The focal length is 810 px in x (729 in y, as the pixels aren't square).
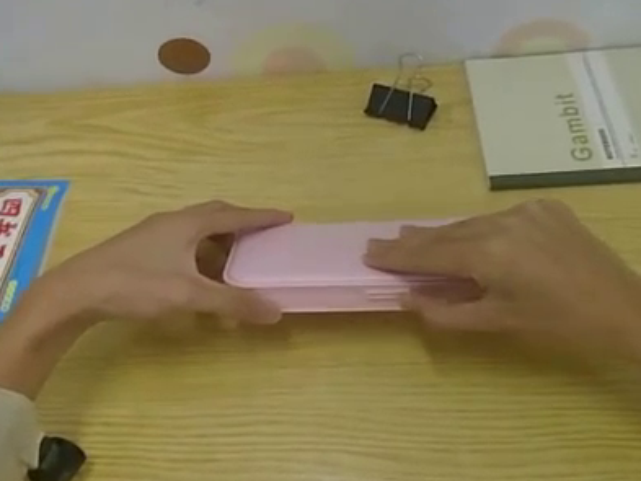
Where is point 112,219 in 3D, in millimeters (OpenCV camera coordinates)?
(-160, -18, 609)

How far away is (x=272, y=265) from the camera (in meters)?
0.511

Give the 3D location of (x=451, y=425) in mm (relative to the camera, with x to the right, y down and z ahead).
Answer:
(78, 123, 495)

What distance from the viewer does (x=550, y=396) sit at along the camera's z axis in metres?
0.501

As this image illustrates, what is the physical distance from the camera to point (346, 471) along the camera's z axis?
0.483m

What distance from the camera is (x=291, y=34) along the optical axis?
644 mm

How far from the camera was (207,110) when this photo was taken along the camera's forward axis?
0.670 meters

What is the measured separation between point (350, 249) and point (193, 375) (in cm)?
13.8

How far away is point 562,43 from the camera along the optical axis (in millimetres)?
650

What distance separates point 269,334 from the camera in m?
0.539

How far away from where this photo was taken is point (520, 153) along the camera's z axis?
1.968 feet

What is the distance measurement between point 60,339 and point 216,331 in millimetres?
122

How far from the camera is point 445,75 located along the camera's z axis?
657 mm

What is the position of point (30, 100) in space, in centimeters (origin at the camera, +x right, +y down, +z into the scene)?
(-26.0, -13.9, 70.4)
